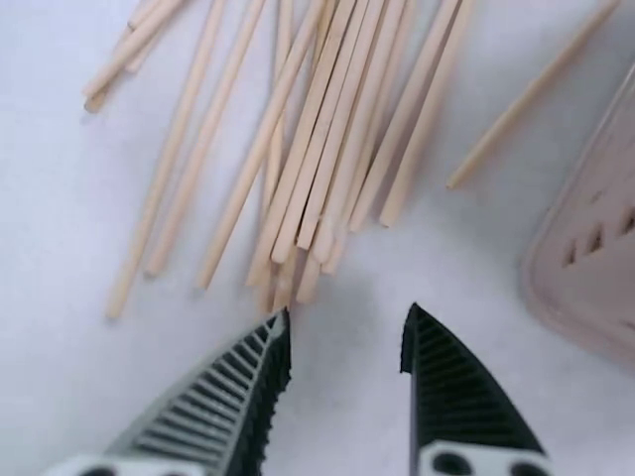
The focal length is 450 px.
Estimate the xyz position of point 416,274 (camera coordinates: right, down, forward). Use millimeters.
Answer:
(34, 12, 157)

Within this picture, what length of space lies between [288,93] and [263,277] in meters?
0.07

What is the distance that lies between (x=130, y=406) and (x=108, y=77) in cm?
14.3

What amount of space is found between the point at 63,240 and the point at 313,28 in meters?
0.14

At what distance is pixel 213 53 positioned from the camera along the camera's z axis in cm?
19.6

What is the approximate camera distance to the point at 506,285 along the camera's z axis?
14.7 cm

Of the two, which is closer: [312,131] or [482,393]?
[482,393]

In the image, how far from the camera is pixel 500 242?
15.0cm

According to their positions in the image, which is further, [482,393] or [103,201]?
[103,201]

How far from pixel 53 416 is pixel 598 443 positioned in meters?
0.20

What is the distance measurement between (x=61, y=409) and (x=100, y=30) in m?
0.17

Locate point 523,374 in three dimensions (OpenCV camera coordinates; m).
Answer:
(0.065, 0.042, 0.142)

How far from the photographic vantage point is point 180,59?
19.9cm

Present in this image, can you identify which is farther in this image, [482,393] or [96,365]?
[96,365]

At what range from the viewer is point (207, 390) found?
0.09 meters

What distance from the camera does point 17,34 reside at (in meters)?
0.23

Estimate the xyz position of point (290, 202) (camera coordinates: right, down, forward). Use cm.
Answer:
(-1.1, -1.4, 17.0)

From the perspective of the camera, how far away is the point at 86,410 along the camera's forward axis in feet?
0.60

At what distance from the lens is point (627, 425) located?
0.436ft

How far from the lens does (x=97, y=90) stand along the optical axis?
20.4cm

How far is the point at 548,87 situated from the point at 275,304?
12.4 cm
